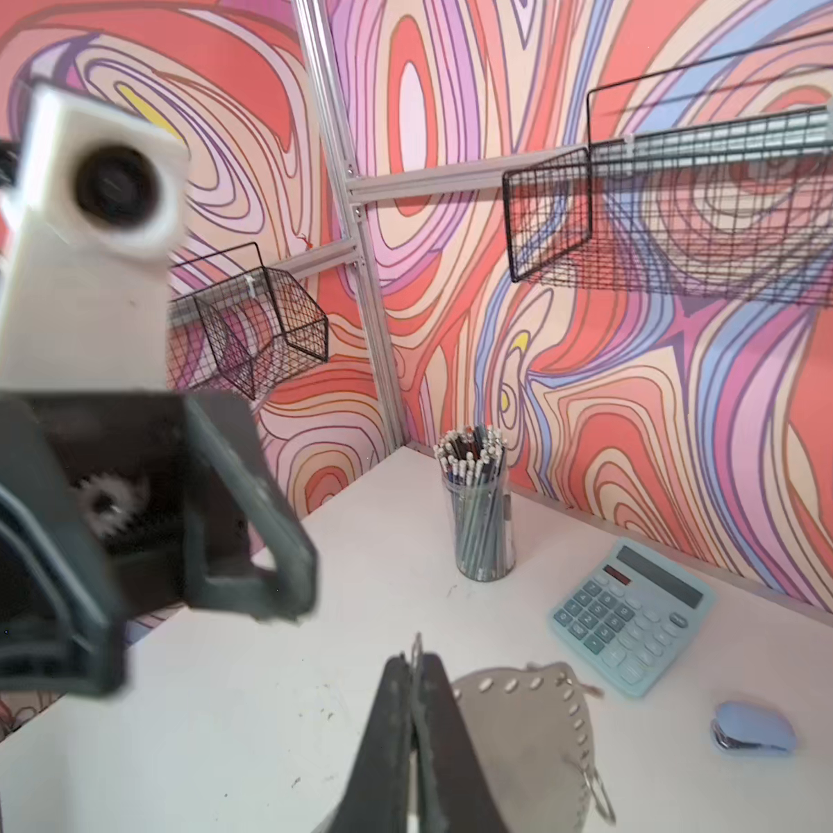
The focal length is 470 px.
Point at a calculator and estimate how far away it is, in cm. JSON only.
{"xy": [629, 620], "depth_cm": 51.9}
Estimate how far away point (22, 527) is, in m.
0.10
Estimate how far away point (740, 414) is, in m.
0.52
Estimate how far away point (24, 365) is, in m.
0.14
